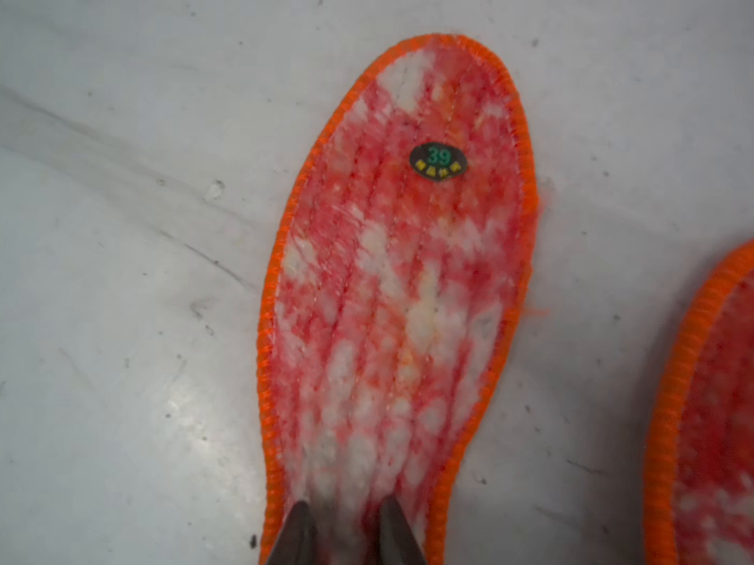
(1) To grab the orange insole seen at (400, 302), do I steer left or right?
Solution: Looks like right.
(2) Up or down relative to the camera picture to get the arm pointing at the orange insole seen at (400, 302)?
Solution: Head up to aim at the orange insole seen at (400, 302).
